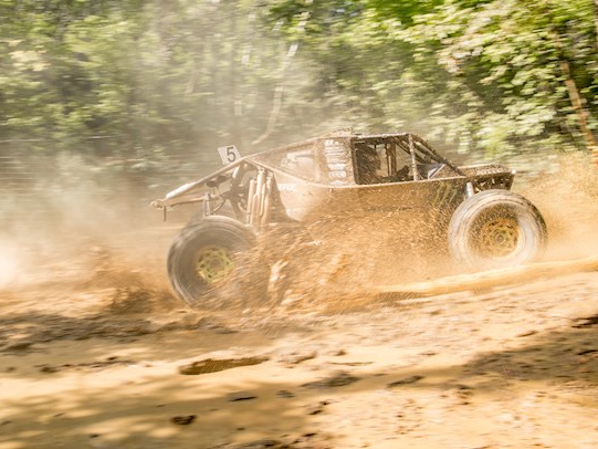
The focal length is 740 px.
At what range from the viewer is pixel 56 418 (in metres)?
4.31

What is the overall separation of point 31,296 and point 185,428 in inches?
215

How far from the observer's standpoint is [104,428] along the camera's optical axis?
4.09 meters

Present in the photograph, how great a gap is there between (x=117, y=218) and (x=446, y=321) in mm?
9268

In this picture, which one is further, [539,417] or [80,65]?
[80,65]

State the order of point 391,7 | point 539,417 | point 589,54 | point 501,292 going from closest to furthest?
point 539,417 < point 501,292 < point 589,54 < point 391,7

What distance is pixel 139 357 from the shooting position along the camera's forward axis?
5.59 meters

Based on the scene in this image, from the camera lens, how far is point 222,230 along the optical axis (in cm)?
733

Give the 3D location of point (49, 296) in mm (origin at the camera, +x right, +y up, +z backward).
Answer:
(-2984, -865, -8729)

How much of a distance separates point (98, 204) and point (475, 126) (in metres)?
6.99

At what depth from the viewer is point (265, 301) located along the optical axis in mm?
7037

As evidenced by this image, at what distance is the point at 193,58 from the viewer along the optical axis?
1506 centimetres

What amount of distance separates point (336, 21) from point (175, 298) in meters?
9.66

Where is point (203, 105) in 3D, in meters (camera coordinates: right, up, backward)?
(-1.93, 2.41, -14.93)

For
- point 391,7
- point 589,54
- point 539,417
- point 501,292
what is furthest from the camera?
point 391,7

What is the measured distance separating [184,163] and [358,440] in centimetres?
1140

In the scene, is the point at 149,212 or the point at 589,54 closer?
the point at 589,54

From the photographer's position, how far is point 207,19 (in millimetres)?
15512

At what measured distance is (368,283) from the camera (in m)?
7.37

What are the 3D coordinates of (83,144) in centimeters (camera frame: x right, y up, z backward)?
(-412, 153, -1397)

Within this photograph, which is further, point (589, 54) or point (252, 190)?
point (589, 54)

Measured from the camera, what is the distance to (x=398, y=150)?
7.96 meters

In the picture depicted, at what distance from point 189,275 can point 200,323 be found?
0.80m
